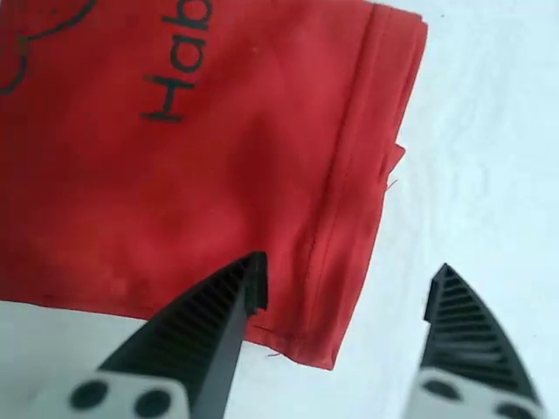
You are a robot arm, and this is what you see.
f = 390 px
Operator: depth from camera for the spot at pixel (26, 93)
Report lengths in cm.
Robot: Roughly 15.4 centimetres.
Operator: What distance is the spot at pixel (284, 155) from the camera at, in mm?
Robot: Roughly 163 millimetres.
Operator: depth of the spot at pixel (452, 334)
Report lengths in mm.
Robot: Roughly 92 millimetres.
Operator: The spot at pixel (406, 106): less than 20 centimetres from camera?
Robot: Yes.
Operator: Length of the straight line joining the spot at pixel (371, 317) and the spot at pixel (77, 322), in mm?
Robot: Roughly 147 millimetres.
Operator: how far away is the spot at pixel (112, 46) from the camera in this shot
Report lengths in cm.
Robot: Roughly 15.3 centimetres.
